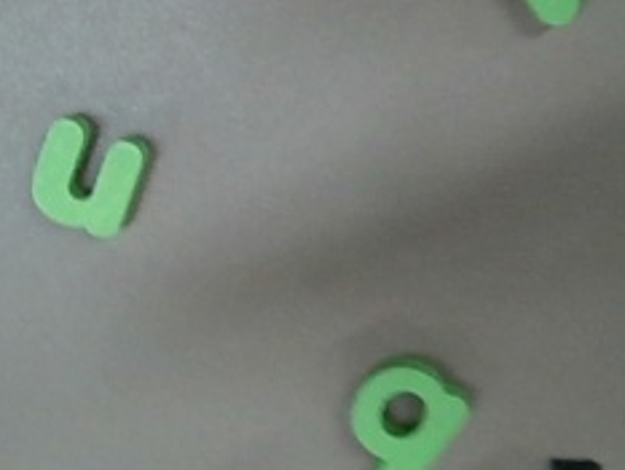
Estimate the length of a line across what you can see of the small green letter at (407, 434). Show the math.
Real size: about 2.5 cm
Edges: (357, 394), (437, 458)
Apparent size = sqrt((437 - 357)^2 + (458 - 394)^2) = 102 px
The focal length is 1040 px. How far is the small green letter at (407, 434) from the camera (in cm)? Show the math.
Depth = focal length * real size / apparent size = 1040 * 2.5 / 102 = 25.5 cm
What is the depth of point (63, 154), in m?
0.245
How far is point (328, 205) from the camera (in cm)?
24.9
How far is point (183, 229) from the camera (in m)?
0.251
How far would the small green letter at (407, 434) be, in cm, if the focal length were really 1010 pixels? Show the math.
Depth = focal length * real size / apparent size = 1010 * 2.5 / 102 = 24.8 cm
